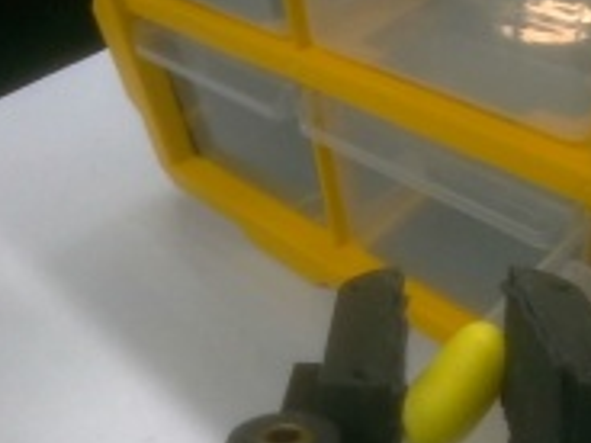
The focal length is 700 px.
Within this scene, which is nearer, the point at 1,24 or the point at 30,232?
the point at 30,232

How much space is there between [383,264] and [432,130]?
9.6 cm

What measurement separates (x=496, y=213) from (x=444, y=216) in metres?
0.047

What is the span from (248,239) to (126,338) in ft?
0.257

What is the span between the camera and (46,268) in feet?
1.257

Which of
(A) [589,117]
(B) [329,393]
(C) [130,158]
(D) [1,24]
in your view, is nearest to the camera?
(B) [329,393]

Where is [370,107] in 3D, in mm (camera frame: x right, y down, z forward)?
(26, -38, 238)

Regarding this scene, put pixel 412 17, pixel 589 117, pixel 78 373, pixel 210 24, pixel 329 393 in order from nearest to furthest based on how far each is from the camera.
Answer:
1. pixel 329 393
2. pixel 589 117
3. pixel 412 17
4. pixel 210 24
5. pixel 78 373

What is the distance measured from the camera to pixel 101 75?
53.9cm

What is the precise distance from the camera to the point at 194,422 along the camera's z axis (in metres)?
0.288

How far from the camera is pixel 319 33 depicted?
250mm

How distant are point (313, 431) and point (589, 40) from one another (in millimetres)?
138

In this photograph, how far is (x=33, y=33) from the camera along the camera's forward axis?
55.2 cm

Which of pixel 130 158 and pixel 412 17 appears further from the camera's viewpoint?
pixel 130 158

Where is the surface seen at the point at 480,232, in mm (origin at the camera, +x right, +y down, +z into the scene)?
(66, 4, 243)

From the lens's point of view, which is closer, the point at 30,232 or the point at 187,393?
the point at 187,393

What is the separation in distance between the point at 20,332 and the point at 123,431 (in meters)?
0.089

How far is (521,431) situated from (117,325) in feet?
0.926

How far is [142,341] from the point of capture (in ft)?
1.078

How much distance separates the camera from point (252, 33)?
27.9 cm

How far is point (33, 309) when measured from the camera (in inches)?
14.14

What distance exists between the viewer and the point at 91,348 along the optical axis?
13.08 inches

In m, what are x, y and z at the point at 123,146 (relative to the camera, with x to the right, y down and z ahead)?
(-0.105, -0.046, 0.461)
